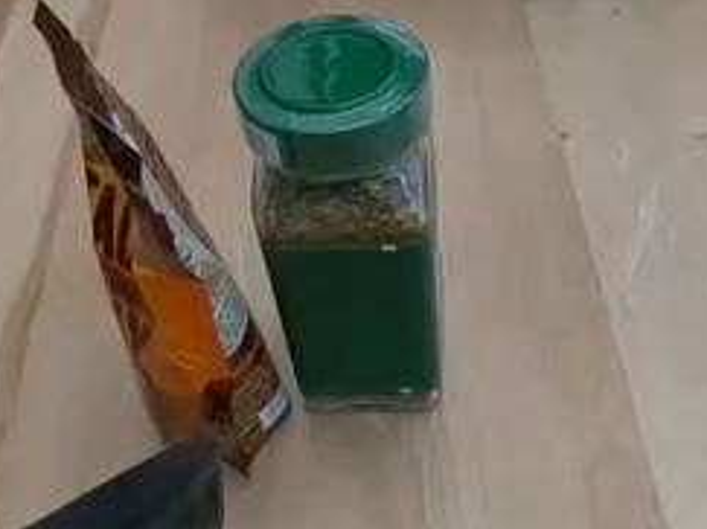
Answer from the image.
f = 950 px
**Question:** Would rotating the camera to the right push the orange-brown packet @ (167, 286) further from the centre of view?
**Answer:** yes

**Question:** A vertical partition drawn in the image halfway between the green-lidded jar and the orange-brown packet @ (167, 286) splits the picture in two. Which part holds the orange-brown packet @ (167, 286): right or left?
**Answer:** left

